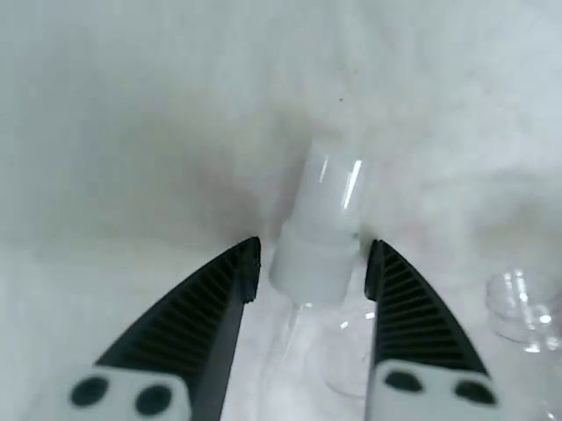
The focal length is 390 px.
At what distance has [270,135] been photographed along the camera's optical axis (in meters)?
0.126

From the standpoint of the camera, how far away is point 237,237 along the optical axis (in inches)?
5.45

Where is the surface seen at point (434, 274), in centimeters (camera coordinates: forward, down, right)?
(14.2, 2.3, 5.2)

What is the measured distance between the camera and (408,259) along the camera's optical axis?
0.140 metres

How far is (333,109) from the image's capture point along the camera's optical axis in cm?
12.4

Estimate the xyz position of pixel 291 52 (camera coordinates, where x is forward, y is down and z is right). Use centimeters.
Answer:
(11.8, -4.7, 0.1)

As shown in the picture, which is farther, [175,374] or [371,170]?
[371,170]

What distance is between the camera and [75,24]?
4.60 inches

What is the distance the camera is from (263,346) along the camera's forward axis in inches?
5.96

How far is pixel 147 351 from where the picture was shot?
87 mm

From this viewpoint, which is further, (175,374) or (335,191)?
(335,191)

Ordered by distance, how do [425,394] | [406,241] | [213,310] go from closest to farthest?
[425,394]
[213,310]
[406,241]

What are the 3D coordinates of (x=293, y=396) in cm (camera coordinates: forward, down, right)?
(15.7, 7.3, 0.1)

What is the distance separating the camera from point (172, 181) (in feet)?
0.432

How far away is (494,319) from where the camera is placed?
0.480 ft

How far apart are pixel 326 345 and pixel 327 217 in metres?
0.053

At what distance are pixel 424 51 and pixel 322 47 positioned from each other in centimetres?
3.0

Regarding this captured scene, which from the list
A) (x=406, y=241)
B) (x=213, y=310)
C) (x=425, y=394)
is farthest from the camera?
(x=406, y=241)

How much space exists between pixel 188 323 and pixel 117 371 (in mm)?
22

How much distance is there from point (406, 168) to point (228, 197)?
0.059 m

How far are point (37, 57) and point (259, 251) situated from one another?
3.59 inches

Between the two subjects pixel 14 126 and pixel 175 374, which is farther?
pixel 14 126

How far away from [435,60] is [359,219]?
0.054 m
